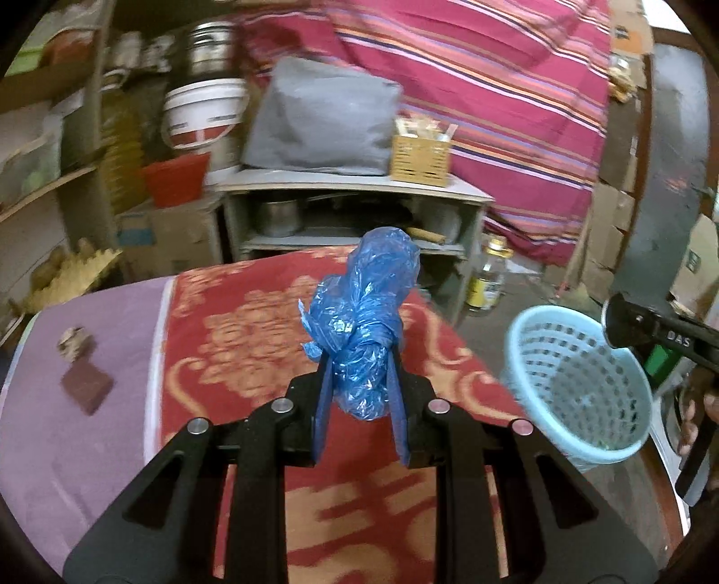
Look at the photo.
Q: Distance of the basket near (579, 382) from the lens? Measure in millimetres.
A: 333 mm
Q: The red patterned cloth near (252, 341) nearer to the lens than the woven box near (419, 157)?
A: Yes
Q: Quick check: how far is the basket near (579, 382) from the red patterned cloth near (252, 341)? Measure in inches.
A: 19.5 in
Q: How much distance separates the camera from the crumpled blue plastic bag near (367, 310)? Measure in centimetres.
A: 12.5 cm
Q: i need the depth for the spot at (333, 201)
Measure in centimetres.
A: 102.3 cm
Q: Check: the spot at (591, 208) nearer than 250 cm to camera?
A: Yes
